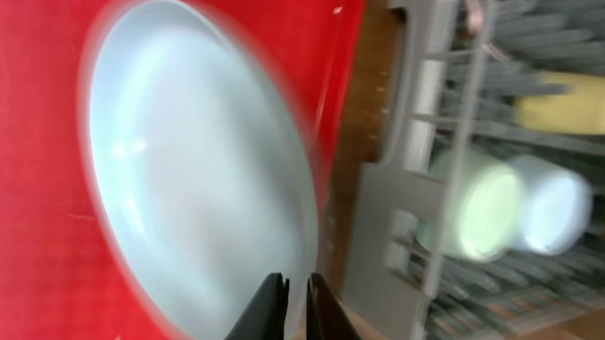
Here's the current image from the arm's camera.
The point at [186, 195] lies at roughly 0.24 metres from the camera.
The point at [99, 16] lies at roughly 0.21 metres from the camera.
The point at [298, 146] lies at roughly 0.29 metres from the camera.
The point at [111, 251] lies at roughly 0.24 metres from the camera.
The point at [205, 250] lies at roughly 0.24 metres from the camera.
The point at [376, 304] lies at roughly 0.31 metres from the camera.
